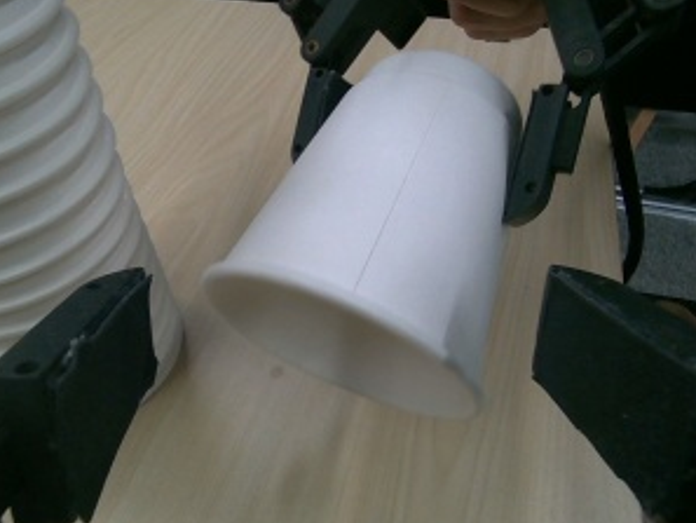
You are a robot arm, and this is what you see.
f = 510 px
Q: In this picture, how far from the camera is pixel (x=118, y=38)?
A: approximately 18.0 inches
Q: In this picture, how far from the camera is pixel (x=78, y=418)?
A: approximately 2.7 inches
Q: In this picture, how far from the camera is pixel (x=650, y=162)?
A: approximately 54.0 inches
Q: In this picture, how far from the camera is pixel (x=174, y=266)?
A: approximately 10.7 inches
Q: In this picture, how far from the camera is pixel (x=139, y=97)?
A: approximately 15.3 inches
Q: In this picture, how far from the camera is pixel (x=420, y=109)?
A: approximately 5.7 inches
